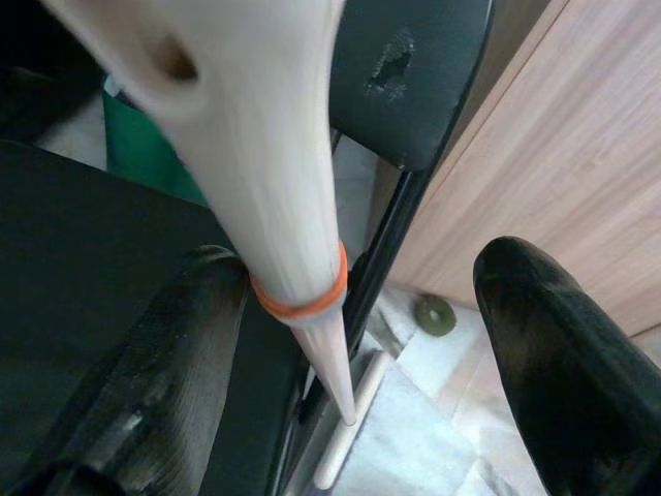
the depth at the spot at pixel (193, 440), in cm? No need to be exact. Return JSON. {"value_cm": 7}
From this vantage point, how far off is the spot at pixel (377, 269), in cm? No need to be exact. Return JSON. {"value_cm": 30}
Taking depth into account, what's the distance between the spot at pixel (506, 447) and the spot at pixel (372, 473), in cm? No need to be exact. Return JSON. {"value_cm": 27}
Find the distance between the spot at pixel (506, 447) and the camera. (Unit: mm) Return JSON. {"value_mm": 784}
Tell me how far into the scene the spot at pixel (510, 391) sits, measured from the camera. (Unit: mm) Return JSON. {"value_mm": 81}
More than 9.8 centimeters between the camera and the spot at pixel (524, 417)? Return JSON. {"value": false}
